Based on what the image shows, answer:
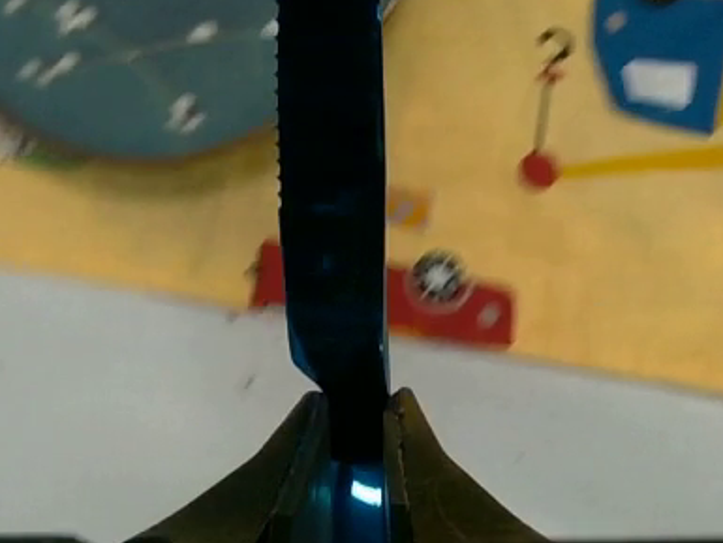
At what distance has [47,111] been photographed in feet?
0.958

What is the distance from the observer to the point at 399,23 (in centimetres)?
28.5

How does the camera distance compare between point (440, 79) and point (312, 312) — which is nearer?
point (312, 312)

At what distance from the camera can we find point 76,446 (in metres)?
0.305

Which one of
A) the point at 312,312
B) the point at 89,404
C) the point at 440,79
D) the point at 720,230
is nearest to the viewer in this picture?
the point at 312,312

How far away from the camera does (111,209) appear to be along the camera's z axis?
30.7 centimetres

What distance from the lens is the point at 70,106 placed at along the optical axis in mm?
293

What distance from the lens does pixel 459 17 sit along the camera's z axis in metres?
0.280

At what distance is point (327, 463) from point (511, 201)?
173 mm

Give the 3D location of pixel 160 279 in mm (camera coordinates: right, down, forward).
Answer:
(-80, 3, 301)

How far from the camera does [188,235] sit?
0.982 ft

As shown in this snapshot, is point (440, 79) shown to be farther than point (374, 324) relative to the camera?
Yes

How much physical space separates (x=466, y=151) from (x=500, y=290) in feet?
0.174

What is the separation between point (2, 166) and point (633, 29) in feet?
0.846

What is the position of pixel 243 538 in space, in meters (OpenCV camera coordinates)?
(-0.012, 0.028, 0.077)

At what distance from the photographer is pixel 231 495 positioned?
0.092 m

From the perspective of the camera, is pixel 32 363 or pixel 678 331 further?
pixel 32 363

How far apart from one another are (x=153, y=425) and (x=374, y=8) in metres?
0.218

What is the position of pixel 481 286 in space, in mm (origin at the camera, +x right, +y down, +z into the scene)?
(44, 6, 273)

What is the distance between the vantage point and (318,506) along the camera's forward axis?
10.7 cm

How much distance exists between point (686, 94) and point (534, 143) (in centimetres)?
5.5

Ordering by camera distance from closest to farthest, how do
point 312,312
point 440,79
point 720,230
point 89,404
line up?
point 312,312
point 720,230
point 440,79
point 89,404

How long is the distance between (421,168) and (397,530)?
21.1 cm
